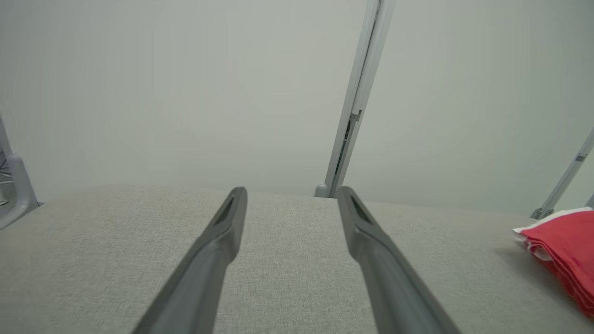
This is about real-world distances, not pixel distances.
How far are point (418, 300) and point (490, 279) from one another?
0.343m

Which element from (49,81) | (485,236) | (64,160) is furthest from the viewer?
(64,160)

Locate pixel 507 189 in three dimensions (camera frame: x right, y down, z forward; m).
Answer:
(0.931, 0.056, 0.969)

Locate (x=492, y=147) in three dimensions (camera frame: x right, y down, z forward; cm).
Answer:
(76.8, -11.5, 86.8)

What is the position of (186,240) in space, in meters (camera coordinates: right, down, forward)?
(-0.136, 0.079, 0.277)

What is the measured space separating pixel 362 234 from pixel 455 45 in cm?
89.1

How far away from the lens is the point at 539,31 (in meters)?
0.695

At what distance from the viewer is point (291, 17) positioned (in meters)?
0.622

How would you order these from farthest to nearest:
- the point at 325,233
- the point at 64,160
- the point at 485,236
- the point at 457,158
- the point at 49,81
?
the point at 457,158 > the point at 64,160 > the point at 49,81 > the point at 485,236 > the point at 325,233

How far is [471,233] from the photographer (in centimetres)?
39.8

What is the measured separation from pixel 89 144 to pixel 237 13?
2.009ft

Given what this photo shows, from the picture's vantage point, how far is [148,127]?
699 millimetres

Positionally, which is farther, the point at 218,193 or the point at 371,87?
the point at 371,87

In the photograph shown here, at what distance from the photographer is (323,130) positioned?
0.764m

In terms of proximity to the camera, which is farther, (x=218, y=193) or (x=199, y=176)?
(x=199, y=176)

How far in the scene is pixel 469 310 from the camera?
241 millimetres

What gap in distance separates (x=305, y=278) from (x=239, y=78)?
612 mm

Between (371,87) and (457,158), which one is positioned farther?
(457,158)

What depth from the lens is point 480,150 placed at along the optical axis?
86.6 cm

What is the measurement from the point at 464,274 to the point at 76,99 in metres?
1.007

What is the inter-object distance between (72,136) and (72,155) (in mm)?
68

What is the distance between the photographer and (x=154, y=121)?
0.693 meters

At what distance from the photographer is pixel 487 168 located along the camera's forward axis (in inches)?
35.66
